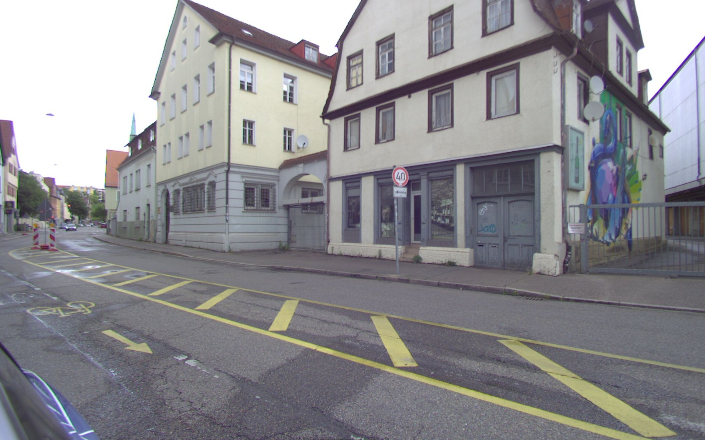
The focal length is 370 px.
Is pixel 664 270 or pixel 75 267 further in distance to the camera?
pixel 75 267

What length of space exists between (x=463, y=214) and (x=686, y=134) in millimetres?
35683

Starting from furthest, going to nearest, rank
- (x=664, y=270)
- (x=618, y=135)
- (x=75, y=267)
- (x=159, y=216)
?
1. (x=159, y=216)
2. (x=618, y=135)
3. (x=75, y=267)
4. (x=664, y=270)

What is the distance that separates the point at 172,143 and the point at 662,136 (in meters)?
29.7

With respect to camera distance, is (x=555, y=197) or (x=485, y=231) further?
(x=485, y=231)

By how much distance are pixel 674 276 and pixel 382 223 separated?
9.32m

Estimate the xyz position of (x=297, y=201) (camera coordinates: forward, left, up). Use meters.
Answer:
(19.80, 2.69, 0.89)

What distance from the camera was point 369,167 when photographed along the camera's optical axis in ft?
51.7

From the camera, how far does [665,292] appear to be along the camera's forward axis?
7961mm

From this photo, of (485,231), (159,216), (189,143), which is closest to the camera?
(485,231)

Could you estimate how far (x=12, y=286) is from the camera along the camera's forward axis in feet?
29.9

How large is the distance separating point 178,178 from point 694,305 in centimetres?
2486

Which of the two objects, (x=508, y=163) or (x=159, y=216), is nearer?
(x=508, y=163)

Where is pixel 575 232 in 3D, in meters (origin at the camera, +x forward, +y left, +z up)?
(10.75, -6.69, -0.38)

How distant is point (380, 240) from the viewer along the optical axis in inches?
602

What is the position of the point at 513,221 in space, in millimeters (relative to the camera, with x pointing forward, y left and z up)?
(11563, -5263, -75)

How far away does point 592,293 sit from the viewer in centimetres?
809

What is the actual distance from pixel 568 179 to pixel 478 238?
125 inches

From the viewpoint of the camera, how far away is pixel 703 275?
9.46 m

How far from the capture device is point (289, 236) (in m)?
21.2

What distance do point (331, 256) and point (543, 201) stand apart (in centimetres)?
932

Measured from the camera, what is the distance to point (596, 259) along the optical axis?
12.3m

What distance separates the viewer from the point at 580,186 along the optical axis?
37.4 feet
